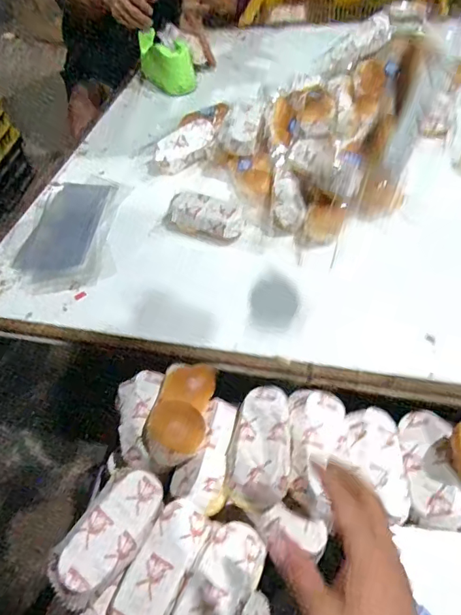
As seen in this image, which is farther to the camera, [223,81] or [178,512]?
[223,81]

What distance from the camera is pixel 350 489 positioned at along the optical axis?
0.32 metres

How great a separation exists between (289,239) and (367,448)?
369 millimetres

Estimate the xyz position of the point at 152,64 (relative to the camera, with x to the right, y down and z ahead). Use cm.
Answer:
(-19.3, -60.1, 118.5)

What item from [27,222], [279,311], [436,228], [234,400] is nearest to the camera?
[234,400]

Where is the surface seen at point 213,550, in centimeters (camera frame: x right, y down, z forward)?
(-1.8, 25.5, 50.4)

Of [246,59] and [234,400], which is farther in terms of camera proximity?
[246,59]

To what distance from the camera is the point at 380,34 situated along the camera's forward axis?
3.500 feet

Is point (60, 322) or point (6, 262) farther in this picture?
point (6, 262)

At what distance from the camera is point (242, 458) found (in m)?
0.54

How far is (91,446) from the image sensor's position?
2.994 ft

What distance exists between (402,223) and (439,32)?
2.612 feet

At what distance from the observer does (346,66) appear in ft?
3.50

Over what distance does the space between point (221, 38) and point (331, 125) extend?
24.80 inches

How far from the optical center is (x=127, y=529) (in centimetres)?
51.3

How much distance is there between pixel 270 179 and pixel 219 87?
55.7 cm

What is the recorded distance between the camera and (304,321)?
27.66 inches

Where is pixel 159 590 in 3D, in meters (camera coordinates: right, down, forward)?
(-0.071, 0.285, 0.483)

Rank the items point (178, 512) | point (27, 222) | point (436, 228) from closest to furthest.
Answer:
point (178, 512) → point (436, 228) → point (27, 222)

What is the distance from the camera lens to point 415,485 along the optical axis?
1.789 feet

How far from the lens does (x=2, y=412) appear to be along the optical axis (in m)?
0.88

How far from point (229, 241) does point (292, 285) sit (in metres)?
0.15

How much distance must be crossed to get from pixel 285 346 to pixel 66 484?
0.51m
